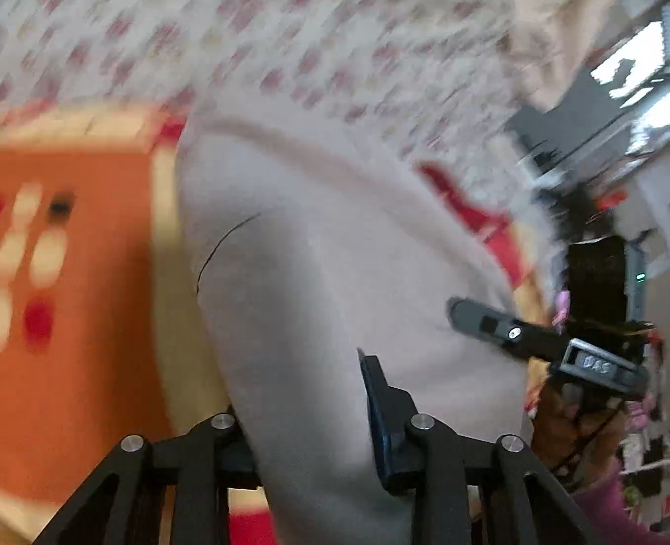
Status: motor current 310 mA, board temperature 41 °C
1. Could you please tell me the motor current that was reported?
The reported motor current is 310 mA.
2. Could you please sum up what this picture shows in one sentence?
A black gripper is handling a pale grey cloth above patterned fabrics, with a second handheld device on the right.
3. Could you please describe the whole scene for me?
A black gripper is at a piece of plain, pale grey cloth that fills the middle of the view. Behind it are a white fabric with a reddish floral print and an orange patterned fabric with cream and red areas. On the right, a hand near a purple sleeve holds another black device, with a blurry, cluttered room beyond.
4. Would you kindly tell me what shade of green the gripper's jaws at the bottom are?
They're black, not green.
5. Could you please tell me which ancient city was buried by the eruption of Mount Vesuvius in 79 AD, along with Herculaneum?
Pompeii was buried by that eruption.
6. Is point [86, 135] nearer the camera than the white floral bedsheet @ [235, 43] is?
Yes.
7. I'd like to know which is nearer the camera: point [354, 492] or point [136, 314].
point [354, 492]
